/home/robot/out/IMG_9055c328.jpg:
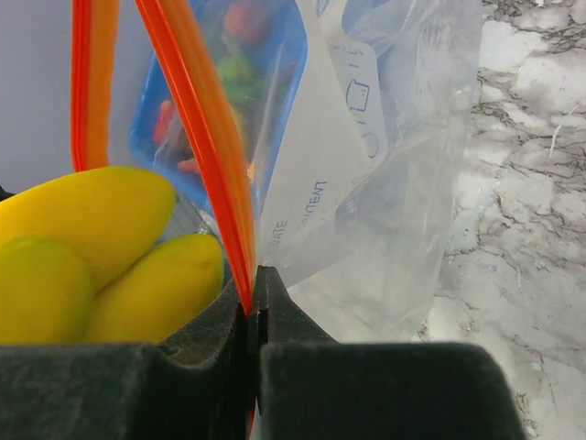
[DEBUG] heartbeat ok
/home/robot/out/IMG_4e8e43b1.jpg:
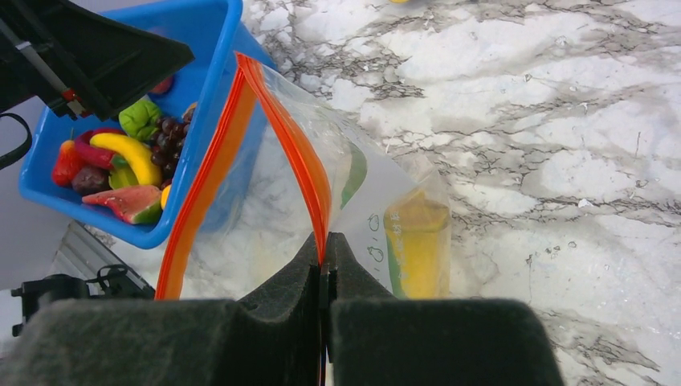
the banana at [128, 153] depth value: 494 millimetres
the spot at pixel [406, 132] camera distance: 389 millimetres
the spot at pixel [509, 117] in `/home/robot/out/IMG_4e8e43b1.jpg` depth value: 341 millimetres
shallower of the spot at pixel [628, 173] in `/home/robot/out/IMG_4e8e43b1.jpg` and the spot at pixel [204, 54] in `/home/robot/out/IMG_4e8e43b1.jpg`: the spot at pixel [628, 173] in `/home/robot/out/IMG_4e8e43b1.jpg`
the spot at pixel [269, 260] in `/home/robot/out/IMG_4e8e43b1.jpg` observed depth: 437 millimetres
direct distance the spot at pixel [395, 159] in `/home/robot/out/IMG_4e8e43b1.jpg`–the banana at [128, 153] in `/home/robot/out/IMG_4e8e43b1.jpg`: 380 millimetres
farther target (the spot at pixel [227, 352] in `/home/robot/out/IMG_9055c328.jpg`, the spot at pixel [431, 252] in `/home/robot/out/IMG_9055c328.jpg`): the spot at pixel [431, 252] in `/home/robot/out/IMG_9055c328.jpg`
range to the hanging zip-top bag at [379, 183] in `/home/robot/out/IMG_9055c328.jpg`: 418 millimetres
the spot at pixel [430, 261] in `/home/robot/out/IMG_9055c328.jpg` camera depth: 363 millimetres
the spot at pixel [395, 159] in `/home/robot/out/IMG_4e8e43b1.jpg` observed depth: 388 millimetres
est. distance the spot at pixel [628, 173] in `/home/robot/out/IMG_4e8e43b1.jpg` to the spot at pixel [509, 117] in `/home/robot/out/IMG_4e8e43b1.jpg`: 108 millimetres
